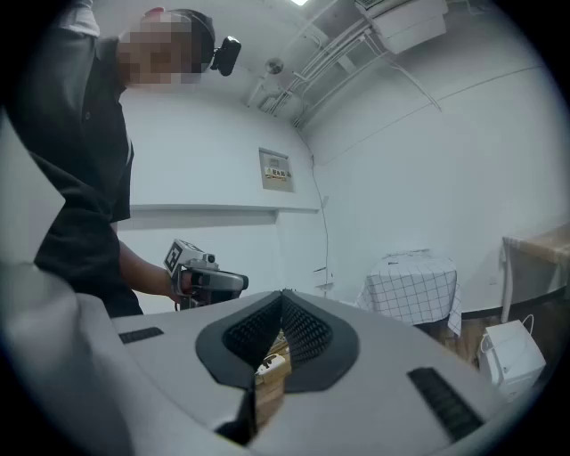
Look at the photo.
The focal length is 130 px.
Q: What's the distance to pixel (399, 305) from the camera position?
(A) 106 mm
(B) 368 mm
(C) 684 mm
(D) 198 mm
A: C
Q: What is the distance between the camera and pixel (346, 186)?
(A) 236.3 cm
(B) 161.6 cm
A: B
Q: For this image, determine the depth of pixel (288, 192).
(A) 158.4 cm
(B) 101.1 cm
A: A
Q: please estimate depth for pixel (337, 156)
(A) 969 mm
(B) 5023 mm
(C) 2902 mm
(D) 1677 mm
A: D
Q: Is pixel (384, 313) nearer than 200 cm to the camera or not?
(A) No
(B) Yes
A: B
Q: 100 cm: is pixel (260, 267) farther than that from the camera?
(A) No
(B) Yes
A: B
